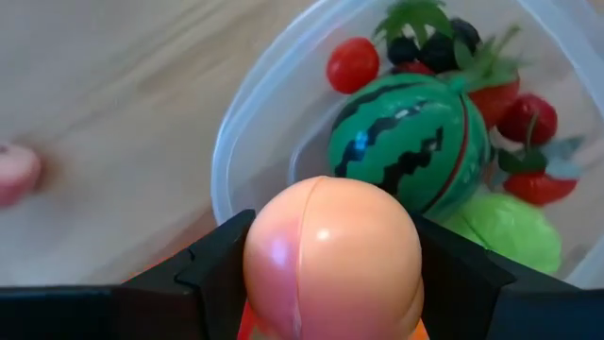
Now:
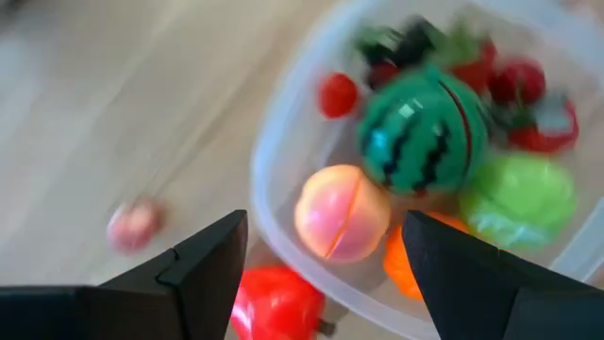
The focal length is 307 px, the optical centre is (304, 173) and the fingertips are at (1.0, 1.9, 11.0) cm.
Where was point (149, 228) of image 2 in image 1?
[23, 184]
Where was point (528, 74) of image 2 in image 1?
[543, 111]
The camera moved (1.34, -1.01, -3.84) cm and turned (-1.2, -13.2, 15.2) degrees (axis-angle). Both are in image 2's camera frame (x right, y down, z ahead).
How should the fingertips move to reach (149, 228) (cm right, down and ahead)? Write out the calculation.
In image 1: (23, 184)
Lens distortion: small
Corrected for the turn = (23, 184) rotated by (1.2, 13.2, -15.2) degrees = (141, 230)
Shift in x = 141 - 149 = -8 px, too small to triangulate
Depth by eye: about 21.5 cm
Right of the camera: about -11.0 cm
Down from the camera: about 3.9 cm
Offset = (right, down, depth) - fingertips = (-11.0, 3.9, 21.5) - (1.0, 1.9, 11.0) = (-12.0, 2.0, 10.5) cm
Would the fingertips close on that exact spot? no
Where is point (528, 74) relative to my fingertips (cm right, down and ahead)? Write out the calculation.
In image 1: (543, 111)
Lens distortion: small
Corrected for the turn = (543, 111) rotated by (1.2, 13.2, -15.2) degrees = (651, 1)
Shift in x = 651 - 528 = 123 px
Pixels from centre = 651 - 304 = 347 px
Depth = (focal length * move right - pixels from centre * move ahead) / shift = (307 * 1.34 - 347 * (-3.84)) / 123 = (411.38 - (-1332.48)) / 123 = 1743.86 / 123 = 14.2 cm
Right of the camera = (x - centre x) * depth / focal length = (528 - 304) * 14.2 / 307 = 10.4 cm
Down from the camera = (y - centre y) * depth / focal length = (74 - 173) * 14.2 / 307 = -4.6 cm
Offset = (right, down, depth) - fingertips = (10.4, -4.6, 14.2) - (1.0, 1.9, 11.0) = (9.4, -6.5, 3.2) cm
Would the fingertips close on that exact spot? no
